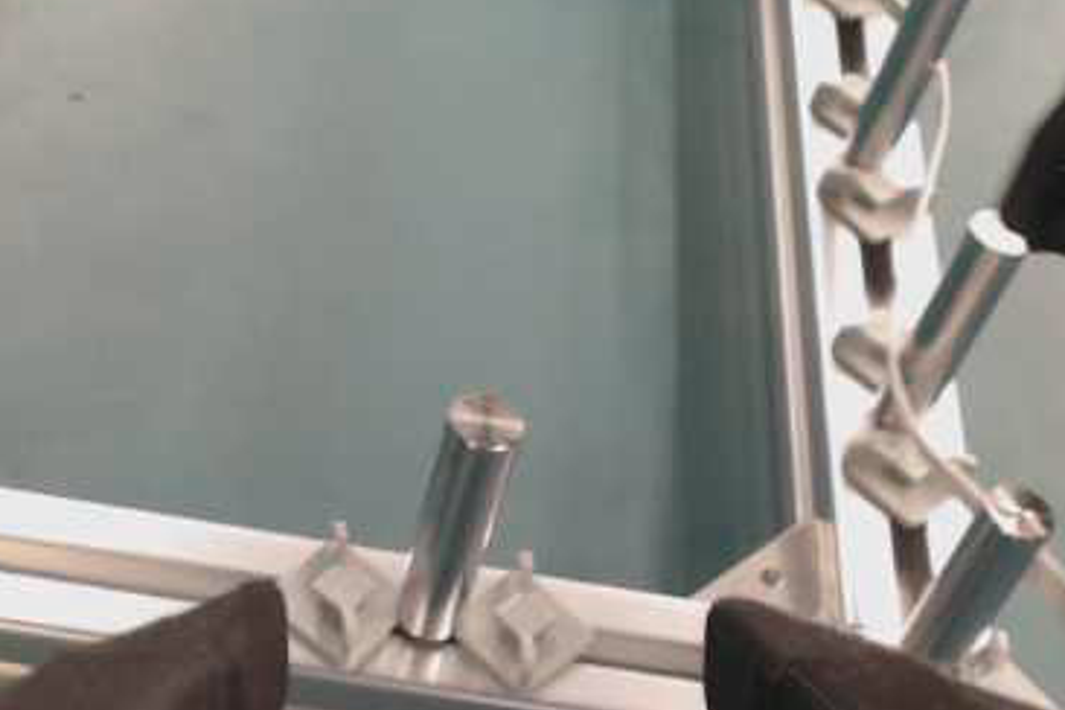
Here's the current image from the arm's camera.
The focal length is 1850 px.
Quick check: width of the slim silver cylindrical post at (481, 432), in metres? Round it. Leave out the unit. -> 0.01
How far does the slim silver cylindrical post at (481, 432) lie from the point of view of this shot, in metres? Round it. Leave out the unit. -> 0.28
